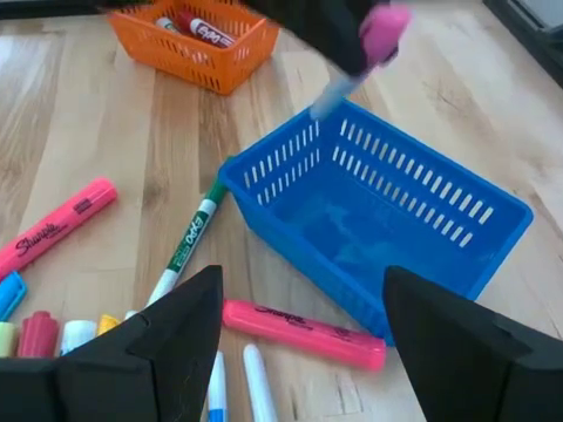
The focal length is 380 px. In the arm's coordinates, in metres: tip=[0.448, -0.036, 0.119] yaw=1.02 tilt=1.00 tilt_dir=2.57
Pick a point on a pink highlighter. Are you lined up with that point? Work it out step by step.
Pink highlighter: at (332, 341)
Where the gripper would land if lowered straight down: (278, 385)
Error right in the image ≈ 0.030 m
Error up in the image ≈ 0.020 m
Image right, in the arm's axes = (cos(yaw), sin(yaw)) = (cos(1.02), sin(1.02)) = (0.523, 0.852)
Image up, in the arm's axes = (-sin(yaw), cos(yaw)) = (-0.852, 0.523)
Move = error right × image right + error up × image up = 0.030 × (0.523, 0.852) + 0.020 × (-0.852, 0.523) = (-0.001, 0.036) m
Goal = tip + move = (0.448, -0.036) + (-0.001, 0.036) = (0.447, 0.000) m
Distance to move = √((-0.001)² + 0.036²) = 0.036 m
Lined up (within 0.02 m)? 0.036 ≥ 0.02, so no
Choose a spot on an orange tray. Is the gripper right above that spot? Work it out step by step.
Orange tray: at (212, 66)
Where the gripper would land if lowered straight down: (278, 385)
Error right in the image ≈ -0.058 m
Error up in the image ≈ 0.257 m
Image right, in the arm's axes = (cos(yaw), sin(yaw)) = (cos(1.02), sin(1.02)) = (0.523, 0.852)
Image up, in the arm's axes = (-sin(yaw), cos(yaw)) = (-0.852, 0.523)
Move = error right × image right + error up × image up = -0.058 × (0.523, 0.852) + 0.257 × (-0.852, 0.523) = (-0.249, 0.085) m
Goal = tip + move = (0.448, -0.036) + (-0.249, 0.085) = (0.199, 0.049) m
Distance to move = √((-0.249)² + 0.085²) = 0.263 m
Lined up (within 0.02 m)? 0.263 ≥ 0.02, so no
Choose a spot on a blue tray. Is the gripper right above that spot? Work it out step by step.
Blue tray: at (361, 204)
Where the gripper would land if lowered straight down: (278, 385)
Error right in the image ≈ 0.063 m
Error up in the image ≈ 0.125 m
Image right, in the arm's axes = (cos(yaw), sin(yaw)) = (cos(1.02), sin(1.02)) = (0.523, 0.852)
Image up, in the arm's axes = (-sin(yaw), cos(yaw)) = (-0.852, 0.523)
Move = error right × image right + error up × image up = 0.063 × (0.523, 0.852) + 0.125 × (-0.852, 0.523) = (-0.074, 0.119) m
Goal = tip + move = (0.448, -0.036) + (-0.074, 0.119) = (0.374, 0.083) m
Distance to move = √((-0.074)² + 0.119²) = 0.140 m
Lined up (within 0.02 m)? 0.140 ≥ 0.02, so no
